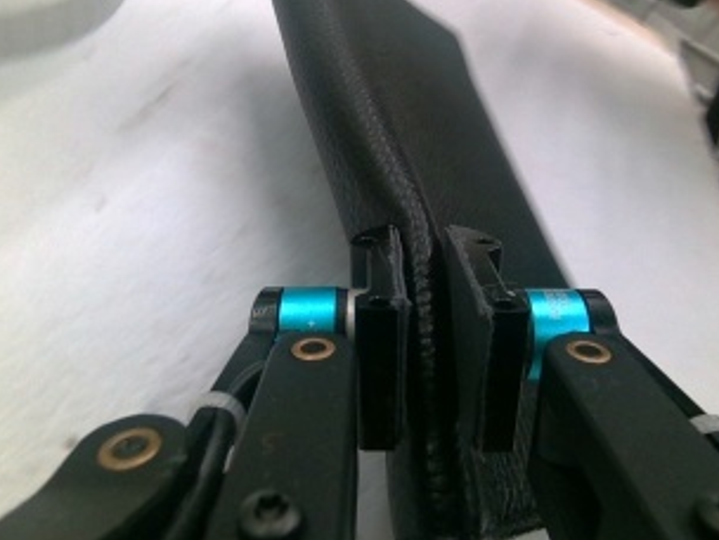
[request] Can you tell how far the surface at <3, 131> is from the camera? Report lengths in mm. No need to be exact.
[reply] 141
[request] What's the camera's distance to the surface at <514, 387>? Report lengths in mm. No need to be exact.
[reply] 81
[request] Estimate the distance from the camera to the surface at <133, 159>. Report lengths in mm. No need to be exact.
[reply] 151
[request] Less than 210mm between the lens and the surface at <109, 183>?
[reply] yes
